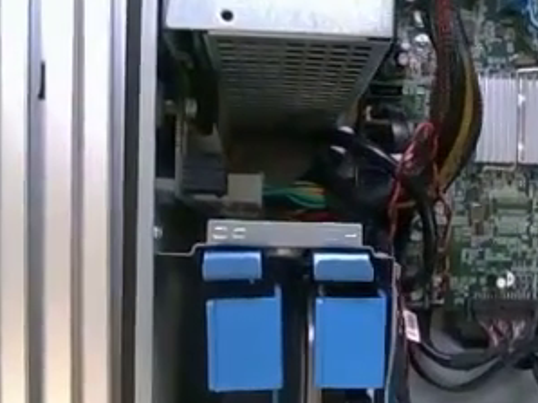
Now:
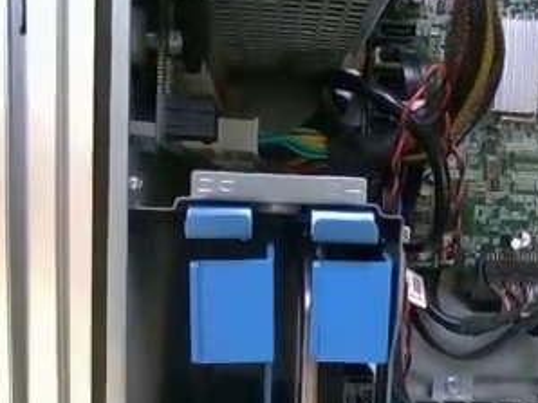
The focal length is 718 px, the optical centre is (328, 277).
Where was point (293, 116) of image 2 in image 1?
[292, 170]
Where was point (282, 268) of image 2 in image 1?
[288, 305]
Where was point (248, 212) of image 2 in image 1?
[257, 256]
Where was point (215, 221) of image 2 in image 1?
[229, 264]
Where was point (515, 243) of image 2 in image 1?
[500, 282]
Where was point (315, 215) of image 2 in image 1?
[316, 258]
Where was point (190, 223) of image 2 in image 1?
[207, 266]
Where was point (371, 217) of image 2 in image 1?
[366, 258]
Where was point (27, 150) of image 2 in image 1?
[45, 206]
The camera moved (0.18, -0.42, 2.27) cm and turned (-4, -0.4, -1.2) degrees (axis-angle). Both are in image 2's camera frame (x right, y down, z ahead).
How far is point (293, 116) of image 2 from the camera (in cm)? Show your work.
Same point in image 1: (292, 170)
Lens distortion: small
Without the rotation = (292, 170) rotated by (4, 0.4, 1.2) degrees = (299, 117)
Parallax in x = 299 - 293 = 6 px, too small to triangulate
Estimated depth ≈ 30.7 cm
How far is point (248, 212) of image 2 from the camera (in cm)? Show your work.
Same point in image 1: (257, 256)
Lens distortion: small
Without the rotation = (257, 256) rotated by (4, 0.4, 1.2) degrees = (263, 204)
Parallax in x = 263 - 248 = 15 px
Pixels from centre = 263 - 328 = -65 px
Depth = (focal length × move right - pixels from centre × move ahead) / parallax = (718 × 0.18 - (-65) × 2.27) / 15 = (129.24 - (-147.55)) / 15 = 276.79 / 15 = 18.5 cm
